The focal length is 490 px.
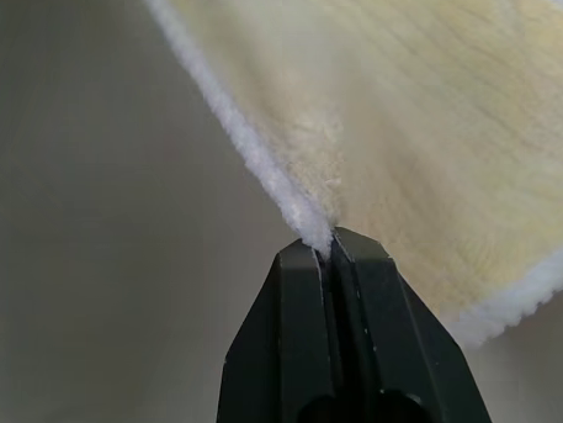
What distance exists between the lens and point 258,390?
6.0cm

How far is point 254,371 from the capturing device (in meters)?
0.062

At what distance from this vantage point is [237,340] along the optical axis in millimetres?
66

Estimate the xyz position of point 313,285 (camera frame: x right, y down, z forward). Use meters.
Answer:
(0.005, 0.011, 0.071)

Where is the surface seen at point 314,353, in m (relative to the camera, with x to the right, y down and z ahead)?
(0.004, 0.018, 0.061)

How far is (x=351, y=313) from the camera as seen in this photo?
2.64 inches

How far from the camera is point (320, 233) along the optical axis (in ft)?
0.287

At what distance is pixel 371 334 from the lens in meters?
0.063

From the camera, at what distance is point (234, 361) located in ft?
0.208

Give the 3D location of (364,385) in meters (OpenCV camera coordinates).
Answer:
(0.010, 0.021, 0.059)

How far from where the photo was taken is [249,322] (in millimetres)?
69

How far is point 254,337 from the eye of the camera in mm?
66
